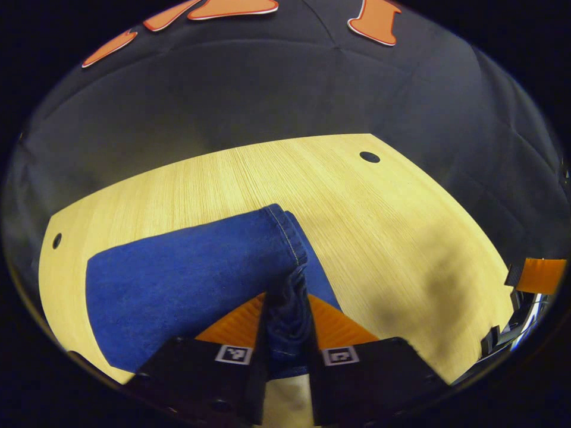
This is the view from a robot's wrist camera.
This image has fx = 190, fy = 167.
Point x=283, y=112 lies at roughly 357 mm from the camera.
From where the picture was taken, point x=382, y=216 is about 278 mm away.
Point x=392, y=221 is at a depth of 272 mm.
Checking point x=354, y=237 against point x=285, y=122, the farther from the camera turns out to be point x=285, y=122.
